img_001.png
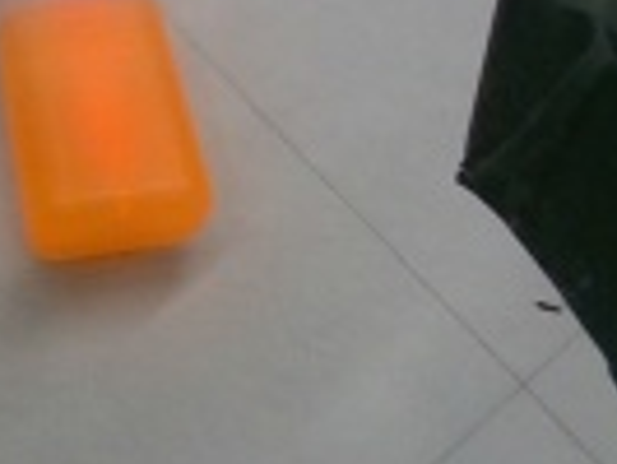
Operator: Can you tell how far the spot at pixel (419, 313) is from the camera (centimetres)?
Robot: 15.9 centimeters
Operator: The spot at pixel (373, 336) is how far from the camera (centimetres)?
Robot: 15.5 centimeters
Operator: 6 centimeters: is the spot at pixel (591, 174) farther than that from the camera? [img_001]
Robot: yep
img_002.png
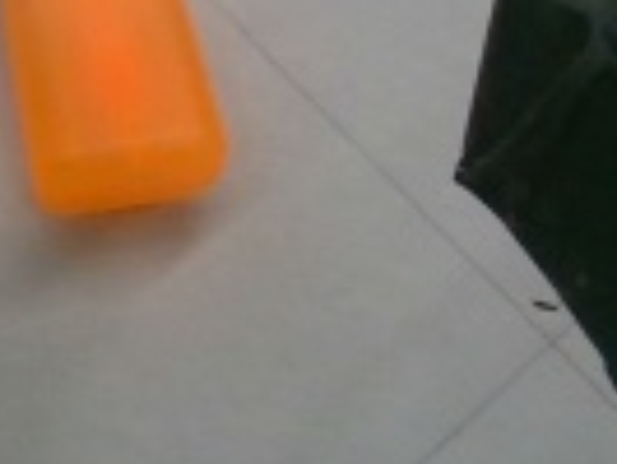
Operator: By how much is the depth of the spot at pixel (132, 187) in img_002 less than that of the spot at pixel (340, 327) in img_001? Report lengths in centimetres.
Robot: 2.5 centimeters
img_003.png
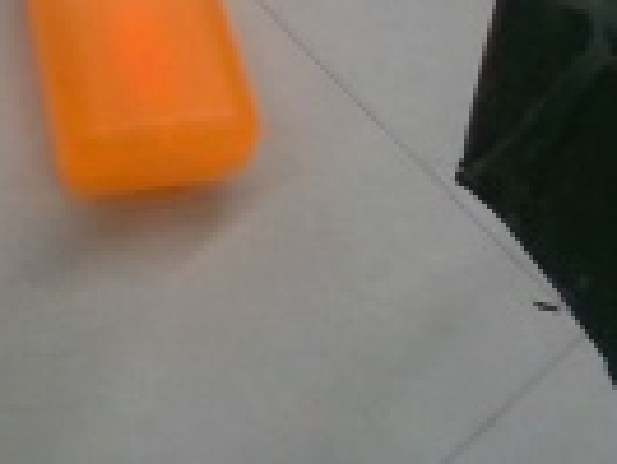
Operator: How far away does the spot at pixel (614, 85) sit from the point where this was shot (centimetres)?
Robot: 7.7 centimeters
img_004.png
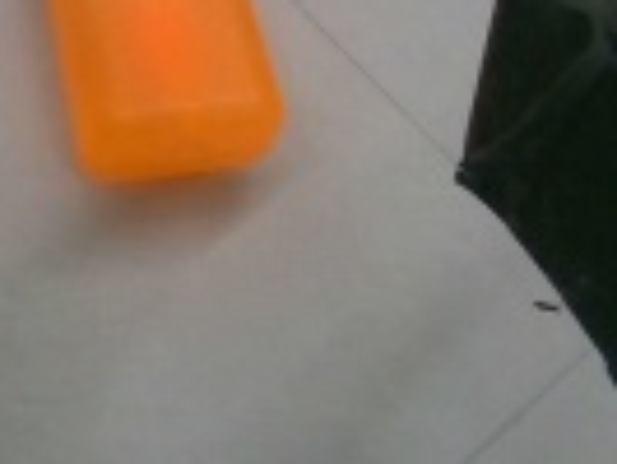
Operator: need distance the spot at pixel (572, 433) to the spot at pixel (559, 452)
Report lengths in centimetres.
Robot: 0.3 centimeters
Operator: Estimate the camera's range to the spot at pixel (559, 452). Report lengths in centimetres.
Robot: 13.8 centimeters
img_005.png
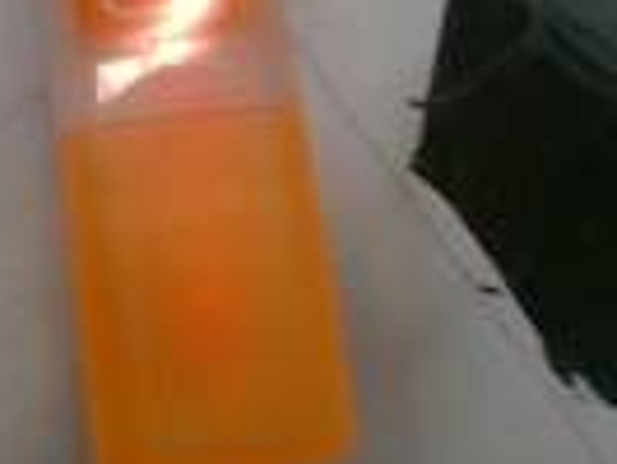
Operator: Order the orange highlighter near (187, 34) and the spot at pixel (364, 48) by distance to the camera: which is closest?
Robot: the orange highlighter near (187, 34)
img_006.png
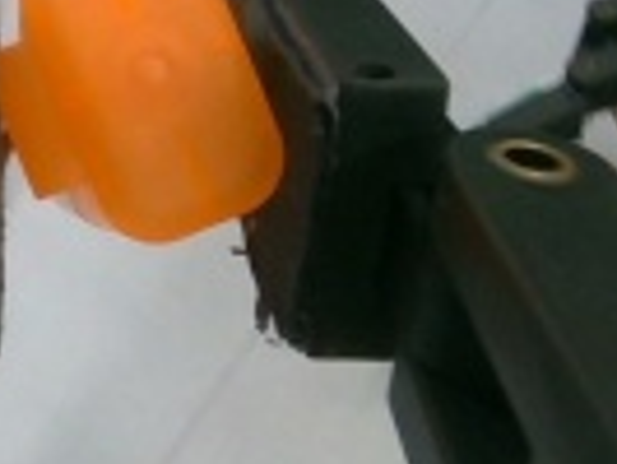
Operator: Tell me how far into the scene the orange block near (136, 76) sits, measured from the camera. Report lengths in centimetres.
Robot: 9.3 centimeters
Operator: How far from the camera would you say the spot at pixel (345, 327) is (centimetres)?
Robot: 10.0 centimeters
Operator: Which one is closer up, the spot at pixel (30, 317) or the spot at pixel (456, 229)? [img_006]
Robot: the spot at pixel (456, 229)
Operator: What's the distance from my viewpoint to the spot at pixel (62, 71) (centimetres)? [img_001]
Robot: 13.9 centimeters
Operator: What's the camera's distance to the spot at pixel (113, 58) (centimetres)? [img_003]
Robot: 12.6 centimeters
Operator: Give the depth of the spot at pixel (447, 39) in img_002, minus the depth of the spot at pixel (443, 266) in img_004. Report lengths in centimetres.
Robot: 2.5 centimeters
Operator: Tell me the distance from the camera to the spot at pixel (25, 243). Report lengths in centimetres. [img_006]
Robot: 30.1 centimeters
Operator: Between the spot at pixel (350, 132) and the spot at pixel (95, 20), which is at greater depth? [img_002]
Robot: the spot at pixel (350, 132)
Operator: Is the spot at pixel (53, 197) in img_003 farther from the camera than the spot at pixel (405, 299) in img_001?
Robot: nope
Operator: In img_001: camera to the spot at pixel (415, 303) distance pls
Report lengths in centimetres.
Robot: 15.9 centimeters
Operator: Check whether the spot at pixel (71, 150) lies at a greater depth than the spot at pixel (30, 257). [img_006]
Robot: nope
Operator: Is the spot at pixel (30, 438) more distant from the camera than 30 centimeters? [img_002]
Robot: nope
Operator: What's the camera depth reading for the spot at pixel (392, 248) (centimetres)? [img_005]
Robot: 12.4 centimeters
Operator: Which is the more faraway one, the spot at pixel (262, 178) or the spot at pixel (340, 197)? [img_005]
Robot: the spot at pixel (340, 197)
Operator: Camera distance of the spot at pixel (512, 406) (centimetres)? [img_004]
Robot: 13.9 centimeters
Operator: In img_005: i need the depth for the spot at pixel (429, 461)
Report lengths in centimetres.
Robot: 12.3 centimeters
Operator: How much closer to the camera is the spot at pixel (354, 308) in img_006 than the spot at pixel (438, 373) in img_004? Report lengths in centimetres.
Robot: 3.8 centimeters
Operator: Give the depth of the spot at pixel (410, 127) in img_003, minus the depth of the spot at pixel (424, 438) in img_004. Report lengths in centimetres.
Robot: 2.1 centimeters
